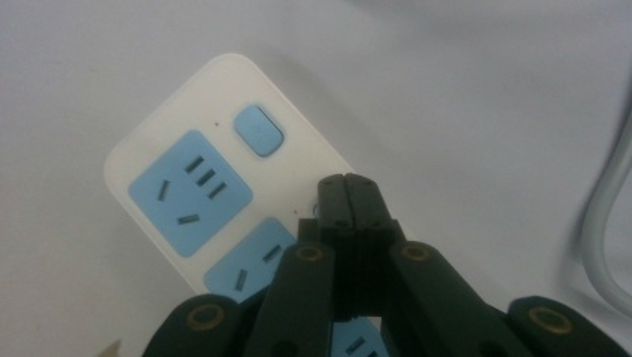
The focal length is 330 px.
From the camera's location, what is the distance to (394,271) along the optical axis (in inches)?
2.70

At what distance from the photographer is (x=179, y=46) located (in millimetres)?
149

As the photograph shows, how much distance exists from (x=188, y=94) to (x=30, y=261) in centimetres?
11.1

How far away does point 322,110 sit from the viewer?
14.5 centimetres

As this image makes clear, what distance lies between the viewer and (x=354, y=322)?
0.109m

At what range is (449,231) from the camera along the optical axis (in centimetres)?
14.0

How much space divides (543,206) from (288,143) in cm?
11.3

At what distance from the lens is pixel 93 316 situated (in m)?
0.143

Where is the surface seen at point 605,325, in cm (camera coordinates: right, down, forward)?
(12.2, 6.2, 13.5)

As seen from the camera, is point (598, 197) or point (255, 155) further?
point (598, 197)

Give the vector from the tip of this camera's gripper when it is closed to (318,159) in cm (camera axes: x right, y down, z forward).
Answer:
(-0.8, -1.3, 0.1)

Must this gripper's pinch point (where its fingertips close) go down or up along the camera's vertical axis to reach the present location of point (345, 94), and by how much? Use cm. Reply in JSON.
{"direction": "up", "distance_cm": 4.4}

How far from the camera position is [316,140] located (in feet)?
0.376

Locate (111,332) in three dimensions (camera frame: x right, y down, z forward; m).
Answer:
(-0.091, 0.069, 0.143)

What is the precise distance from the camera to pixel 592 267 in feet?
0.444

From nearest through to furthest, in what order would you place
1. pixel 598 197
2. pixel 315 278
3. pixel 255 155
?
pixel 315 278, pixel 255 155, pixel 598 197

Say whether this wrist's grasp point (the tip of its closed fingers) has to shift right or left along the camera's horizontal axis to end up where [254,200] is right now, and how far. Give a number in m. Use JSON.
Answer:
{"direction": "left", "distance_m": 0.030}

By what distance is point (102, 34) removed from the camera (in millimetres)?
150

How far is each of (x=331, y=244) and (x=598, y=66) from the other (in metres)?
0.152

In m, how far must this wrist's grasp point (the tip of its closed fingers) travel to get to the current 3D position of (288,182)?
0.019

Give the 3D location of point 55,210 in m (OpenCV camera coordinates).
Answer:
(-0.118, 0.015, 0.147)

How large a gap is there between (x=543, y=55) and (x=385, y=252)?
130 millimetres

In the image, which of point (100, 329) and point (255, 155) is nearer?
point (255, 155)

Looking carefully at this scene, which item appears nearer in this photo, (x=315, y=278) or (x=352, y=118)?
(x=315, y=278)

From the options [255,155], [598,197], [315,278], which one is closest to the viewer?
[315,278]

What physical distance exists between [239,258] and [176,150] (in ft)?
0.146
